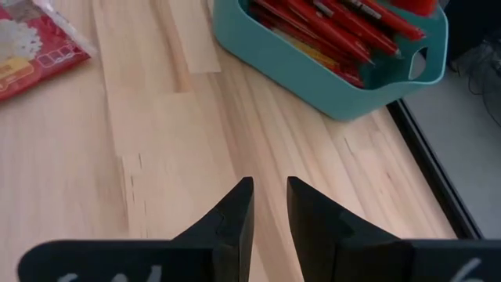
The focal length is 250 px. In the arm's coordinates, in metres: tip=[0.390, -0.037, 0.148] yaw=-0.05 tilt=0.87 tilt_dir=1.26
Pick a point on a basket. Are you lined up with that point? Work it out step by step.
Basket: at (314, 74)
Spot straight below the gripper: (212, 232)
Offset right in the image ≈ 0.095 m
Offset up in the image ≈ 0.166 m
Image right, in the arm's axes = (cos(yaw), sin(yaw)) = (cos(-0.05), sin(-0.05)) = (0.999, -0.050)
Image up, in the arm's axes = (-sin(yaw), cos(yaw)) = (0.050, 0.999)
Move = offset right · image right + offset up · image up = 0.095 · (0.999, -0.050) + 0.166 · (0.050, 0.999) = (0.103, 0.161) m
New position = tip + move = (0.390, -0.037) + (0.103, 0.161) = (0.493, 0.124) m
Length of the move = √(0.103² + 0.161²) = 0.191 m
Lined up (within 0.02 m)? 0.191 ≥ 0.02, so no
